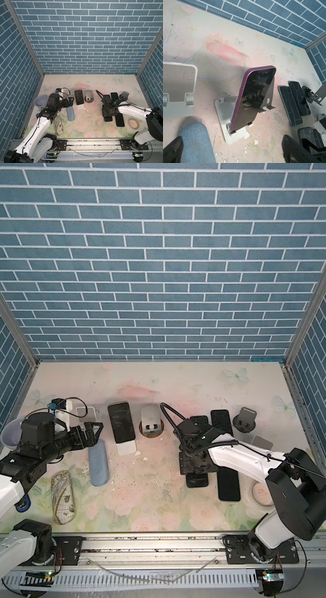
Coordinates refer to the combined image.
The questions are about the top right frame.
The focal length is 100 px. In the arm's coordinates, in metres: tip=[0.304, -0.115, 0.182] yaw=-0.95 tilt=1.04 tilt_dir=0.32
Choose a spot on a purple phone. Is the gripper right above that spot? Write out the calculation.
Purple phone: at (253, 97)
Where the gripper would land: (200, 141)
Offset right in the picture ≈ 0.072 m
Offset up in the picture ≈ 0.066 m
Picture right, in the arm's axes = (cos(yaw), sin(yaw)) = (cos(-0.95), sin(-0.95)) = (0.582, -0.813)
Picture up, in the arm's axes = (-sin(yaw), cos(yaw)) = (0.813, 0.582)
Move = offset right × picture right + offset up × picture up = 0.072 × (0.582, -0.813) + 0.066 × (0.813, 0.582) = (0.096, -0.020) m
Goal = tip + move = (0.304, -0.115) + (0.096, -0.020) = (0.400, -0.135) m
Length of the move = √(0.096² + (-0.020)²) = 0.098 m
Lined up (within 0.02 m)? 0.098 ≥ 0.02, so no
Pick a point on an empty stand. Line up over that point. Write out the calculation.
Empty stand: at (175, 83)
Where the gripper would land: (200, 141)
Offset right in the picture ≈ -0.066 m
Offset up in the picture ≈ 0.089 m
Picture right, in the arm's axes = (cos(yaw), sin(yaw)) = (cos(-0.95), sin(-0.95)) = (0.582, -0.813)
Picture up, in the arm's axes = (-sin(yaw), cos(yaw)) = (0.813, 0.582)
Move = offset right × picture right + offset up × picture up = -0.066 × (0.582, -0.813) + 0.089 × (0.813, 0.582) = (0.034, 0.105) m
Goal = tip + move = (0.304, -0.115) + (0.034, 0.105) = (0.338, -0.010) m
Length of the move = √(0.034² + 0.105²) = 0.110 m
Already lined up (within 0.02 m)? 0.110 ≥ 0.02, so no
